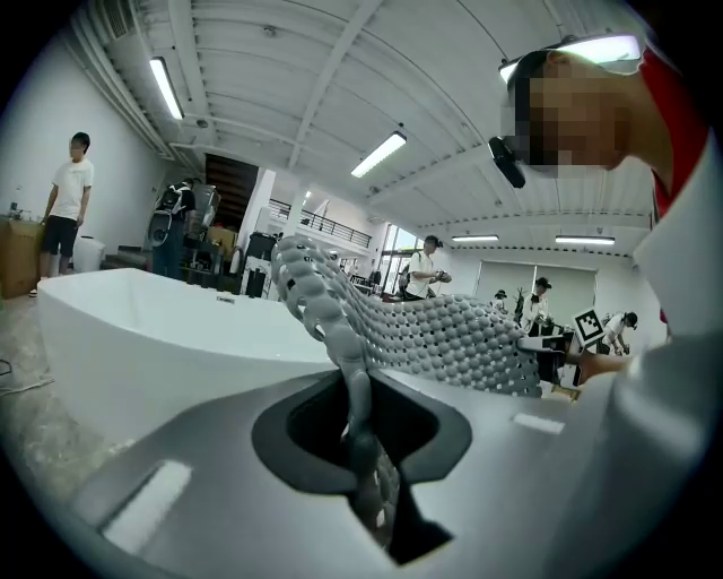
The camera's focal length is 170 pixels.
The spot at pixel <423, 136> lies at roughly 2.19 m from the camera.
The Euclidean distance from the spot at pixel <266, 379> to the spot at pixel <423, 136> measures 3.57 m.
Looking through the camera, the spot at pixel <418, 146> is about 2.47 m away.
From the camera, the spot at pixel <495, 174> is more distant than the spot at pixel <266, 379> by 2.01 m.
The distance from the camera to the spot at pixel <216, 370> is 0.36 m.
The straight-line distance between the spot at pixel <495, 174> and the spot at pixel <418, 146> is 1.62 m.
